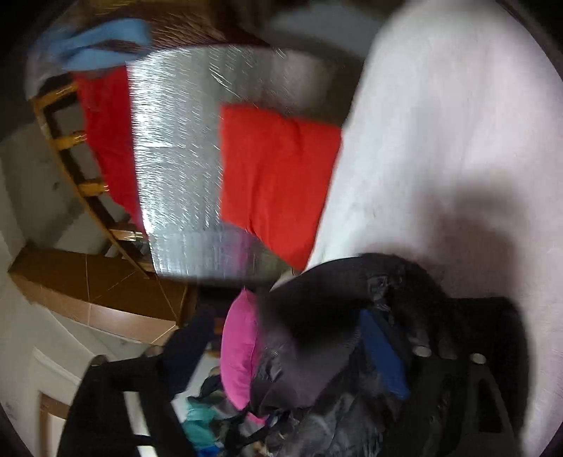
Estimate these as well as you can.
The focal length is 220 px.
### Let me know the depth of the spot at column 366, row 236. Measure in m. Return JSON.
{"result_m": 0.245}

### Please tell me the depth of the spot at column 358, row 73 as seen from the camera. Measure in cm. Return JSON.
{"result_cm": 43.2}

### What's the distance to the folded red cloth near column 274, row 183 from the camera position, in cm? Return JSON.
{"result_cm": 49.6}

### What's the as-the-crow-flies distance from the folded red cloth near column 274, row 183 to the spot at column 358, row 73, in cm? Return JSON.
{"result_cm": 40.8}

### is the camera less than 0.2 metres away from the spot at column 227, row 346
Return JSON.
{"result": false}

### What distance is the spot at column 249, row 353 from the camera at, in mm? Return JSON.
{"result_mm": 476}

